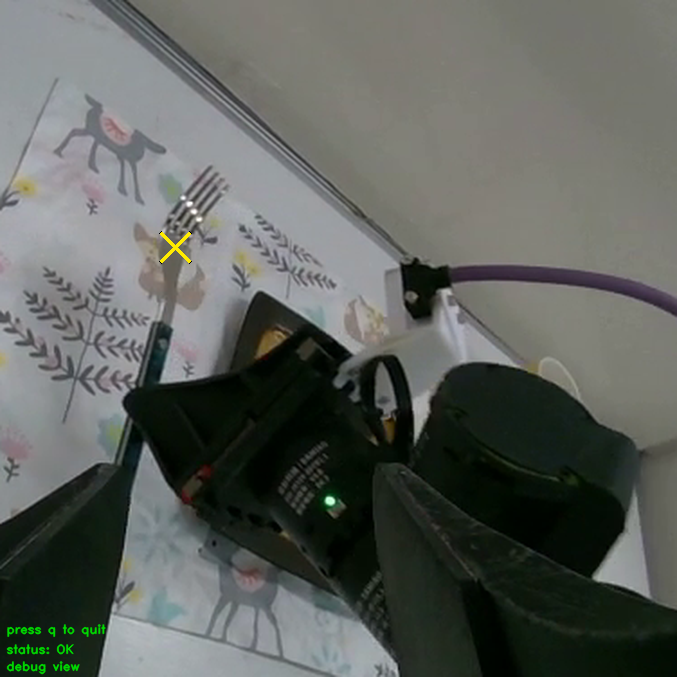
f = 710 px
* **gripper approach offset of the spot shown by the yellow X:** 335 mm.
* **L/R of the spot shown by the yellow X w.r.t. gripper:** Left.
